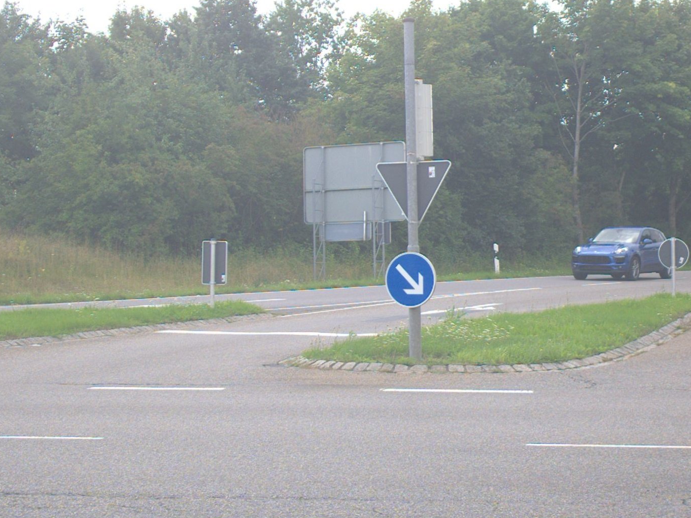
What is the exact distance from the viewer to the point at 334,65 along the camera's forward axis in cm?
7221

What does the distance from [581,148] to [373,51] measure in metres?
16.5

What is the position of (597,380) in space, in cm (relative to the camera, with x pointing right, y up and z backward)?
(254, -122, -1740)

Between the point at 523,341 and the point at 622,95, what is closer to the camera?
the point at 523,341

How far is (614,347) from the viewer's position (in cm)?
2069

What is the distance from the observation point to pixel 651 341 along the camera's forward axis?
891 inches

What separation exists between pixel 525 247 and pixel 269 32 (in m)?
13.3

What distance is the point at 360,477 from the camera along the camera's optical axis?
1053 cm

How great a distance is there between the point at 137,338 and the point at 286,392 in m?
8.78

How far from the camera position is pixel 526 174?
62517mm

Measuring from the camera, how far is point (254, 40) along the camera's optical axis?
220ft

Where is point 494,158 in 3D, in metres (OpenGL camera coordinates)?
(5.33, 3.59, -61.98)

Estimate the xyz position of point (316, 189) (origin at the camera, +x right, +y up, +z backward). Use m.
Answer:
(-0.89, 2.17, -54.09)

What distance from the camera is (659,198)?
77.8m

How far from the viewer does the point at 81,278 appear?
43672mm

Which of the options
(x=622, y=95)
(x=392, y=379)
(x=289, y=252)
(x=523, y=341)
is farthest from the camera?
(x=622, y=95)

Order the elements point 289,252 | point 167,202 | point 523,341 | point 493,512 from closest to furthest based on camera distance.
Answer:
point 493,512
point 523,341
point 167,202
point 289,252

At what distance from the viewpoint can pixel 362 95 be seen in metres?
58.0

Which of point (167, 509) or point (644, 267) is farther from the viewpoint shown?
point (644, 267)

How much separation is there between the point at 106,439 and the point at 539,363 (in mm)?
7014

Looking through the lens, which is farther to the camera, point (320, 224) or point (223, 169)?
point (320, 224)

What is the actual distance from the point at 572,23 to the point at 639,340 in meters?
49.5

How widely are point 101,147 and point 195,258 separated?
13.4 feet
